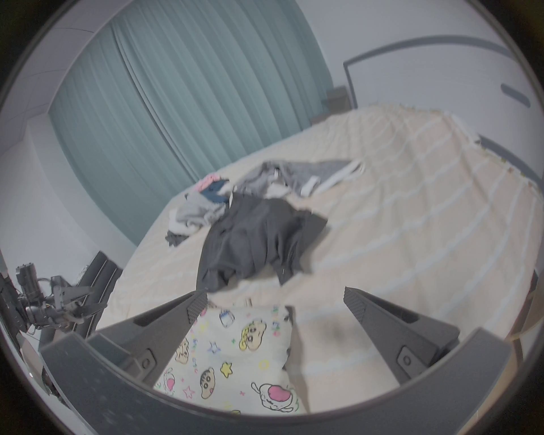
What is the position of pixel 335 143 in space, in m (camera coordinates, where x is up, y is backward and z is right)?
(0.337, -0.597, 0.292)

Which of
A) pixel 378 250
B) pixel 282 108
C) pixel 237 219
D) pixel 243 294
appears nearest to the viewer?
pixel 378 250

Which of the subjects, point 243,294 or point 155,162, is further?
point 155,162

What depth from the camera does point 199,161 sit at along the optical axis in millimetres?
1398

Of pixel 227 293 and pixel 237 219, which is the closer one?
pixel 227 293

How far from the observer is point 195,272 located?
36.8 cm

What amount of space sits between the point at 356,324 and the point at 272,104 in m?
1.612

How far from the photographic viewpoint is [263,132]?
134.7cm

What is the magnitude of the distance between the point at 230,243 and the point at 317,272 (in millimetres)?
166

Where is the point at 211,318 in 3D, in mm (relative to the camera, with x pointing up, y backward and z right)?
(-165, -200, -98)

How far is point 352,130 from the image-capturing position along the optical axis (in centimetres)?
57.4

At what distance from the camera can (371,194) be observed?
307 mm

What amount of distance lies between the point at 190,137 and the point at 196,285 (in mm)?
1464

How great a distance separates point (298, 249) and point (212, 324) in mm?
183

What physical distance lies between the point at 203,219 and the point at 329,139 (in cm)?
70.4

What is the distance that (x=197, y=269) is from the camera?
37.8 centimetres

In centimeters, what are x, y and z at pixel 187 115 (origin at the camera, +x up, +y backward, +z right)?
(97.3, -110.3, -79.7)

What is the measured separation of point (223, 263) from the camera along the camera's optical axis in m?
0.232

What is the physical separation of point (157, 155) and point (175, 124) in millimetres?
396

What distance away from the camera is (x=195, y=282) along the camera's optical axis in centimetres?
34.1

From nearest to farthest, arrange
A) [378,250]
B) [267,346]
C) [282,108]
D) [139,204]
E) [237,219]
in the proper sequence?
[267,346]
[378,250]
[237,219]
[282,108]
[139,204]

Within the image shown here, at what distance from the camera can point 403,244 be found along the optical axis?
0.638ft

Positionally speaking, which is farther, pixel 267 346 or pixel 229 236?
pixel 229 236
